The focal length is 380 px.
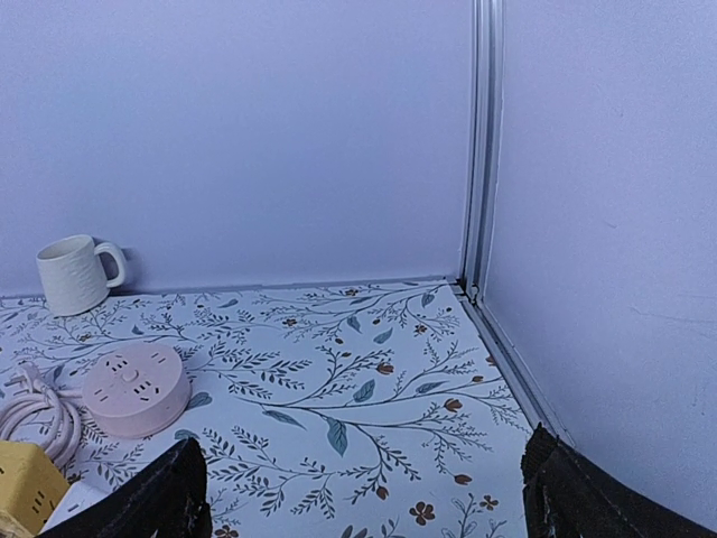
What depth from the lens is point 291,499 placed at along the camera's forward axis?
0.22m

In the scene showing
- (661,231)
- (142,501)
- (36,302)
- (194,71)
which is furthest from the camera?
(36,302)

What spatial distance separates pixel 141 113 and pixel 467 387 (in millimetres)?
491

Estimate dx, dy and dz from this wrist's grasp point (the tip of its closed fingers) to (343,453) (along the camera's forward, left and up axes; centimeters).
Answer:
(16.5, 1.4, -8.4)

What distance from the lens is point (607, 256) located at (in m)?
0.26

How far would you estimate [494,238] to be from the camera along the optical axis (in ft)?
1.58

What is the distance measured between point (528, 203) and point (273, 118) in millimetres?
312

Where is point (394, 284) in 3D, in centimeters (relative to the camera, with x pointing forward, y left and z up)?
(49.1, -4.4, -2.2)

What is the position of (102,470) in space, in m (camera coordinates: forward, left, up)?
(0.222, 0.201, -0.158)

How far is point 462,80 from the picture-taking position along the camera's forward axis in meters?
0.43

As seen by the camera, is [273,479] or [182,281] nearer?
[273,479]

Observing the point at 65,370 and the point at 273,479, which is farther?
the point at 65,370

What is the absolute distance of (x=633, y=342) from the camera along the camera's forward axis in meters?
0.23

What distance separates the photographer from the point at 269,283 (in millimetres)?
523

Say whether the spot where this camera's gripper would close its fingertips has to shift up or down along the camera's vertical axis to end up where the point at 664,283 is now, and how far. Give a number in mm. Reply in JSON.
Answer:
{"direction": "up", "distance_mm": 42}

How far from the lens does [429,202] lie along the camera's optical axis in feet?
1.63

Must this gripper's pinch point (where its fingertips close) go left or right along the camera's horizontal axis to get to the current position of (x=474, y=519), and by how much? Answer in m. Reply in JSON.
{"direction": "right", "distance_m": 0.072}

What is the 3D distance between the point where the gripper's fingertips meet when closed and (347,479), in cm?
17.2

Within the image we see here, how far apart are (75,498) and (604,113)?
17.44 inches

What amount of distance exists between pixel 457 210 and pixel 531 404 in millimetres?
286

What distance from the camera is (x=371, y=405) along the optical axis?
303mm

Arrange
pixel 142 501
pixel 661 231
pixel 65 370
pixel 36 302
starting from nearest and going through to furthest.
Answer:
1. pixel 142 501
2. pixel 661 231
3. pixel 65 370
4. pixel 36 302

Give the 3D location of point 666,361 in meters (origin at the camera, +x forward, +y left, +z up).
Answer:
(0.192, -0.203, -0.063)

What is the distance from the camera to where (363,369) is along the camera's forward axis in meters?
0.34

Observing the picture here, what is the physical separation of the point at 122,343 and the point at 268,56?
37.5cm

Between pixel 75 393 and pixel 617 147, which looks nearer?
pixel 617 147

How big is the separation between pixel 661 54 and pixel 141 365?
1.548 ft
